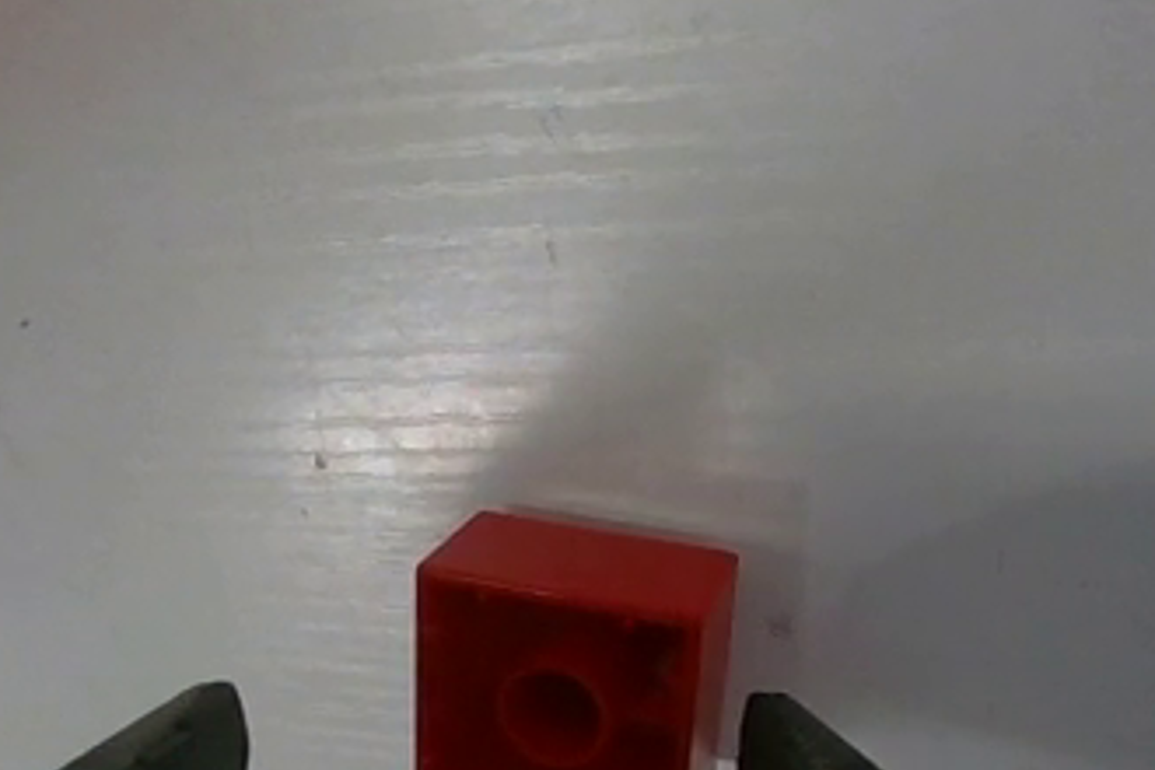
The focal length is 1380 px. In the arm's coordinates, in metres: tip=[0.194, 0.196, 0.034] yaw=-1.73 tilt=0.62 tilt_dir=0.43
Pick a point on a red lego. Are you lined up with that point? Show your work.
Red lego: pixel (572, 642)
Where the gripper would land, going straight down: (495, 716)
Offset right in the image ≈ 0.008 m
Offset up in the image ≈ 0.009 m
Image right, in the arm's axes = (cos(yaw), sin(yaw)) = (cos(-1.73), sin(-1.73)) = (-0.159, -0.987)
Image up, in the arm's axes = (-sin(yaw), cos(yaw)) = (0.987, -0.159)
Move = offset right × image right + offset up × image up = 0.008 × (-0.159, -0.987) + 0.009 × (0.987, -0.159) = (0.008, -0.009) m
New position = tip + move = (0.194, 0.196) + (0.008, -0.009) = (0.202, 0.187) m
Length of the move = √(0.008² + (-0.009)²) = 0.012 m
Lined up (within 0.02 m)? 0.012 < 0.02, so yes
